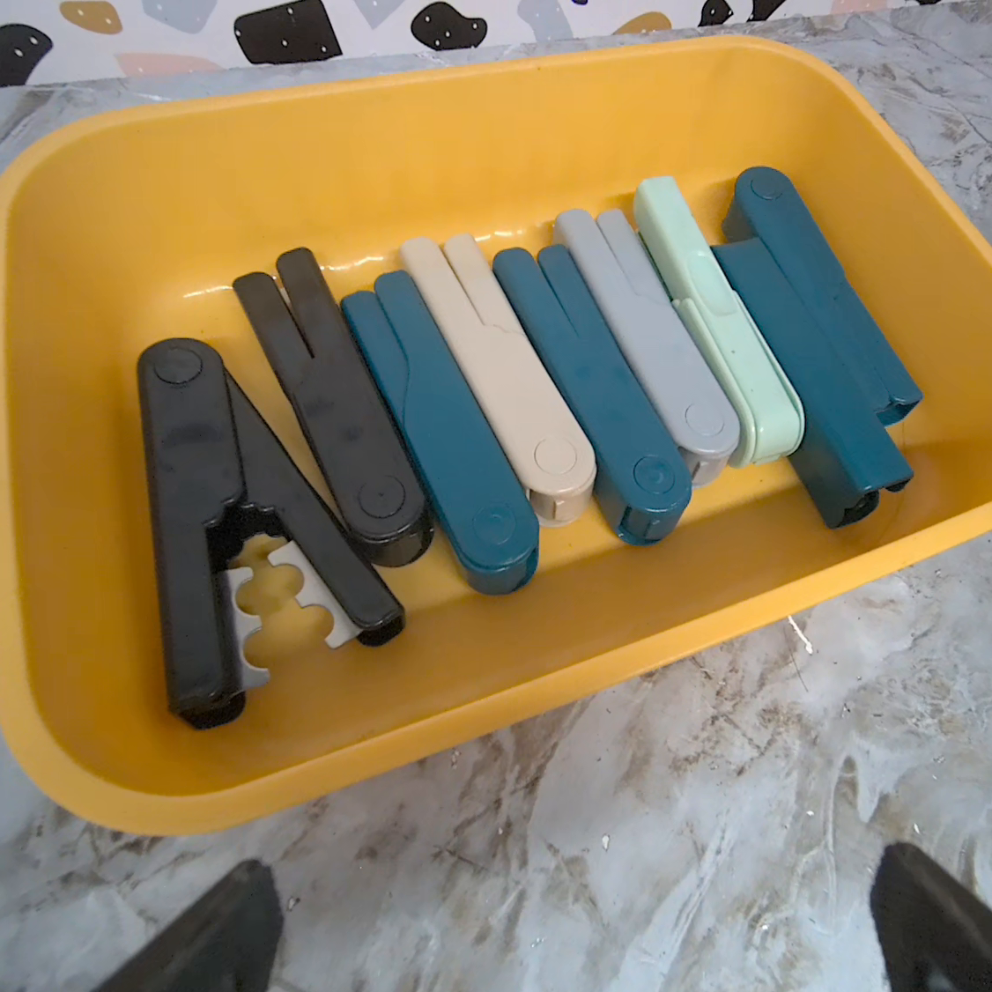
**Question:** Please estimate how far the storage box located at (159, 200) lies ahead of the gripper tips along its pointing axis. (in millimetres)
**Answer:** 201 mm.

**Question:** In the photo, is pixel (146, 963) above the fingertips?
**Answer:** No.

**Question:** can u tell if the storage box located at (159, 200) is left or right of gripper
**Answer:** Left.

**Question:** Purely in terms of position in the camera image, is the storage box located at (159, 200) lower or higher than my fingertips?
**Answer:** Higher.

